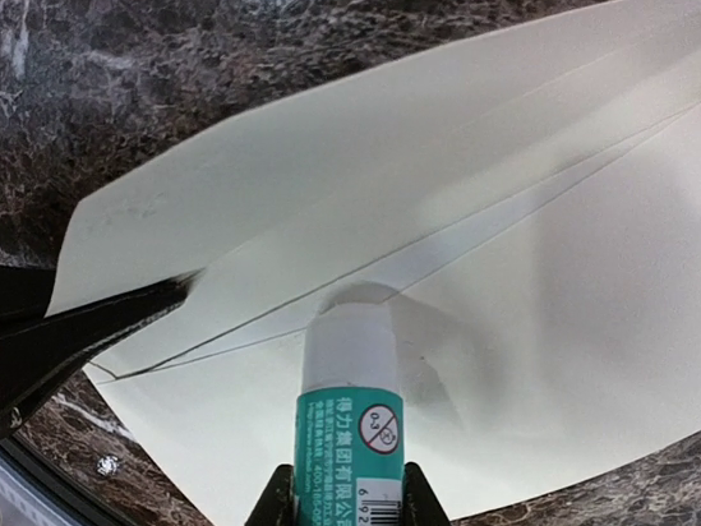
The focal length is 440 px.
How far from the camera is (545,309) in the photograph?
0.096 metres

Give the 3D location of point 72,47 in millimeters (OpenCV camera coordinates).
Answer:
(-78, -60, 95)

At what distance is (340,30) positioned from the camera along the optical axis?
0.083 m

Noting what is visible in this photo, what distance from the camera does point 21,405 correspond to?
0.094 m

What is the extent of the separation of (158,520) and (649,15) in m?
0.256

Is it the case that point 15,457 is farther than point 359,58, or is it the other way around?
point 15,457

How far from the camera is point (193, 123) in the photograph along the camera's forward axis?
0.097 meters

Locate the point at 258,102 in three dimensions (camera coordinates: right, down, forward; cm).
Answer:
(-2.0, -3.6, 9.2)

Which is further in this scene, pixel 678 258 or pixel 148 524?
pixel 148 524

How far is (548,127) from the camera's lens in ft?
0.266

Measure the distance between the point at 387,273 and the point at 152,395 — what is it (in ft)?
0.304

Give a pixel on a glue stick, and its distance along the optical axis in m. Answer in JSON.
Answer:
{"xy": [347, 414], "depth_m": 0.080}

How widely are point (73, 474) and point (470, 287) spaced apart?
215mm

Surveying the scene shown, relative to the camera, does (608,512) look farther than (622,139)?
Yes

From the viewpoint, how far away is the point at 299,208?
9.8cm

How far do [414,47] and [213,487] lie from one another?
0.524 feet

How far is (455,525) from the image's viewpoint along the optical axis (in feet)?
0.427

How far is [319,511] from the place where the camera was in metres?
0.071
